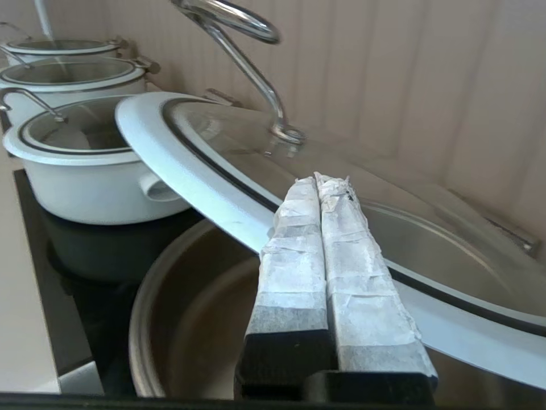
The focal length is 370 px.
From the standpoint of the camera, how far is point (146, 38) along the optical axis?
118.7cm

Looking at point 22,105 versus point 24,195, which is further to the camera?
point 22,105

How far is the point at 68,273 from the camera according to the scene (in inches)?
18.85

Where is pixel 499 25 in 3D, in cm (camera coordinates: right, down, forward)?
(21.3, -16.9, 33.1)

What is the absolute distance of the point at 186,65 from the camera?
982mm

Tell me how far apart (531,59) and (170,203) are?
0.481 m

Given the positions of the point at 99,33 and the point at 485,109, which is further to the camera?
the point at 99,33

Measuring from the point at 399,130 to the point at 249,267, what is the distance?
256 millimetres

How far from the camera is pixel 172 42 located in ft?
3.327

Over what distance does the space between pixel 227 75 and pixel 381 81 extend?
43.7 centimetres

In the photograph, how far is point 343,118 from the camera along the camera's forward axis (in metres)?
0.542

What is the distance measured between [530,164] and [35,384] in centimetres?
51.8

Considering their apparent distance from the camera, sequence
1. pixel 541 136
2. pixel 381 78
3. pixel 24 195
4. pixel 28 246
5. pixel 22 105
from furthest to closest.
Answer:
pixel 22 105
pixel 24 195
pixel 28 246
pixel 381 78
pixel 541 136

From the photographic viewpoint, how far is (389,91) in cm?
45.7

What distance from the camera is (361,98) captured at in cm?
50.0

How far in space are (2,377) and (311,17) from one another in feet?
1.894

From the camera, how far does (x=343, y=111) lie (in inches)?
21.08

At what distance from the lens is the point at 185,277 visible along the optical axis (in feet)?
1.181

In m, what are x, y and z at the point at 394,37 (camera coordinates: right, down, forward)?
(0.146, -0.202, 0.430)

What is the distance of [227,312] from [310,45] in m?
0.411

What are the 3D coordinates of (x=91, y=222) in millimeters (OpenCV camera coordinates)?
(-278, 28, 568)

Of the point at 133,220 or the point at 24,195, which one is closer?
the point at 133,220

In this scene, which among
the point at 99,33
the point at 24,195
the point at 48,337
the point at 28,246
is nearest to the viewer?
the point at 48,337
